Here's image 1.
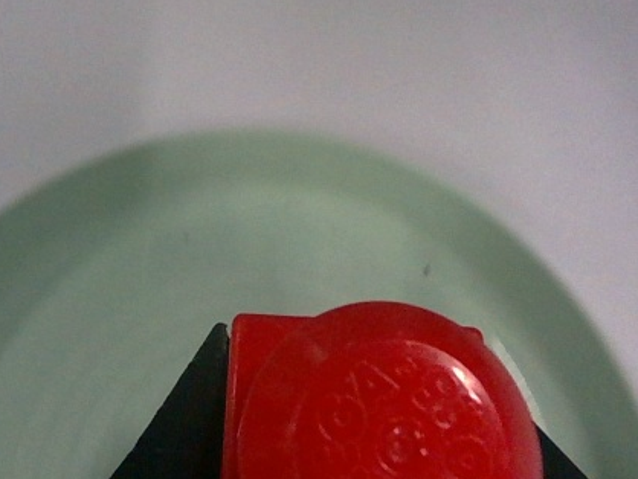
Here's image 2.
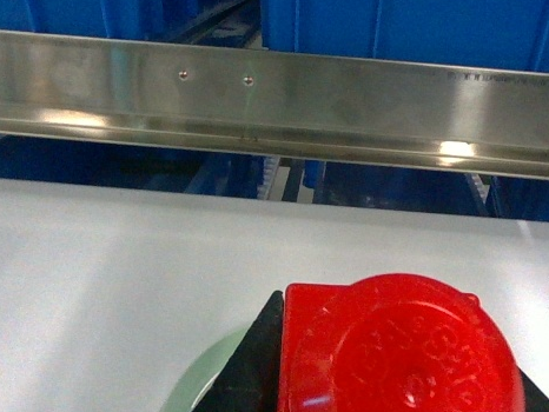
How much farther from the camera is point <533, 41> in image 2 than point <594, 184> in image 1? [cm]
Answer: 15.4cm
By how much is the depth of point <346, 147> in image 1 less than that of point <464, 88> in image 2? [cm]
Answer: 19.9cm
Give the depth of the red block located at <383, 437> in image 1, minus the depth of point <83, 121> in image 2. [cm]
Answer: -40.2cm
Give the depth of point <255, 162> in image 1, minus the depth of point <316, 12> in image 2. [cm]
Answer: -19.5cm
